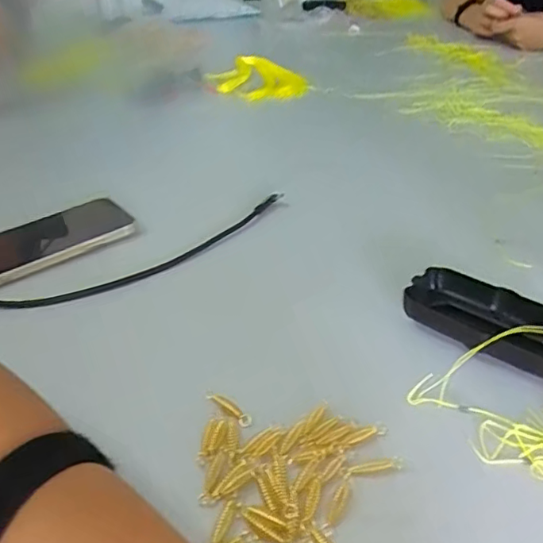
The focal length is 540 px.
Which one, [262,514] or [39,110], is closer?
[262,514]

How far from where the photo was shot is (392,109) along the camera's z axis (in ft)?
2.316

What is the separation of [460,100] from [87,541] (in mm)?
701

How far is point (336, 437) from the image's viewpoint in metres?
0.293

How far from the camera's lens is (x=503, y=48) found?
3.043ft

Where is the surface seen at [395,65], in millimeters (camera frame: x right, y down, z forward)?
(224, -371, 971)

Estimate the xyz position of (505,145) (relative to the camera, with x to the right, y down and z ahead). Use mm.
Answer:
(268, -144, 616)

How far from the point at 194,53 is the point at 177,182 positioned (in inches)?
11.51

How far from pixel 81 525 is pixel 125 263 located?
0.313m

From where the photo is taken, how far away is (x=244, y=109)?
2.573 feet

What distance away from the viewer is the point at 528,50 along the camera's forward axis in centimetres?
92.7

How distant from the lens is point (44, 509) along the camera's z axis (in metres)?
0.188

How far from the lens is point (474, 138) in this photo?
25.14 inches

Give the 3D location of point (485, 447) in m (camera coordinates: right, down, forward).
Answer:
(0.116, 0.095, 0.292)

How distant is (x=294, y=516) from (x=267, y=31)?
1078 millimetres

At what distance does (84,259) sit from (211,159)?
0.418m

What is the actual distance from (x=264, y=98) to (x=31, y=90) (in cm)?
31.0

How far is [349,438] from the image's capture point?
294mm

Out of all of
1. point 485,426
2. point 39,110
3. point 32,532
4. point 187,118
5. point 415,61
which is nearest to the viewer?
point 32,532

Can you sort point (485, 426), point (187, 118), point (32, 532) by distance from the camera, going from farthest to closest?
point (187, 118)
point (485, 426)
point (32, 532)

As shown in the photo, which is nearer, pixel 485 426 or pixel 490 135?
pixel 485 426

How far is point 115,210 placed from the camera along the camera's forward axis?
1.693 ft

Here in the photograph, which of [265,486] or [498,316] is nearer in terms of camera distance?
[265,486]
